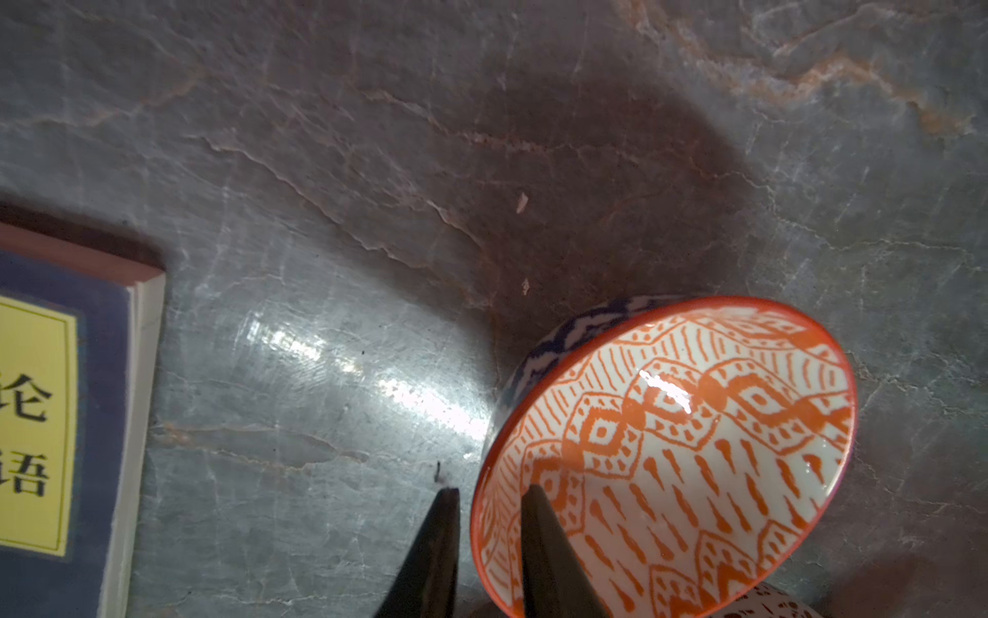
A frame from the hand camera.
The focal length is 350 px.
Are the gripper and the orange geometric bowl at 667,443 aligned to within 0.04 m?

No

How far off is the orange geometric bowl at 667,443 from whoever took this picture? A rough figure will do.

0.15 m

